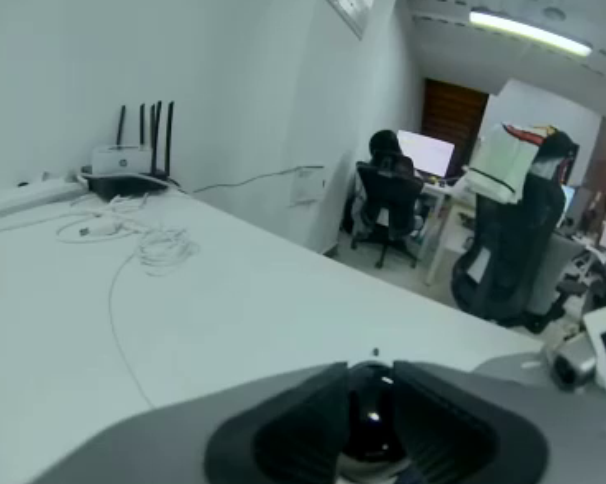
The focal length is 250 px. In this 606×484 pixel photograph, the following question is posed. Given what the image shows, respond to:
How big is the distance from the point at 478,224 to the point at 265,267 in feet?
3.306

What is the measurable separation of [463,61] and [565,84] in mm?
1413

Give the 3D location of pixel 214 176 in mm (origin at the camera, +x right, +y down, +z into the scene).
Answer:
(-376, -270, 1037)

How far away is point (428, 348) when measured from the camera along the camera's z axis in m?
0.268

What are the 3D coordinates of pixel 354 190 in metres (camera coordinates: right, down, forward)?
(0.428, -0.441, 2.031)

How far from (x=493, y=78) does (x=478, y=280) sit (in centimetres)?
355.2

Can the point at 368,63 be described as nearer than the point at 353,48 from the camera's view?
No

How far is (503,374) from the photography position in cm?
12.8

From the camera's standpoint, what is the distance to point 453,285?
100.7 cm

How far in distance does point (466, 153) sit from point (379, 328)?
14.551 feet

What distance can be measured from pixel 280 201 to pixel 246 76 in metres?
0.567

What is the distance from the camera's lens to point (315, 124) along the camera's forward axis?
1153 millimetres

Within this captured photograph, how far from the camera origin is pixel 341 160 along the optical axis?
156.9cm

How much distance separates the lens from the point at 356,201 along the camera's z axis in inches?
79.29

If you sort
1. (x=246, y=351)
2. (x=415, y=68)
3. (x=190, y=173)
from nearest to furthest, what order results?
(x=246, y=351), (x=190, y=173), (x=415, y=68)

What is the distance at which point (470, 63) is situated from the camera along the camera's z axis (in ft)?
7.997

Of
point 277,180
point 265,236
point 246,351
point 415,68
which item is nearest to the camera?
point 246,351

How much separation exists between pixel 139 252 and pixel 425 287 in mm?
1720

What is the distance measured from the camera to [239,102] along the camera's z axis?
3.231 feet

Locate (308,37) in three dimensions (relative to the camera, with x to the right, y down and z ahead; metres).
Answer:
(-0.013, -0.830, 0.849)

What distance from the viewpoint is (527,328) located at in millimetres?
726

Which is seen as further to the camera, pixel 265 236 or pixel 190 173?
pixel 190 173
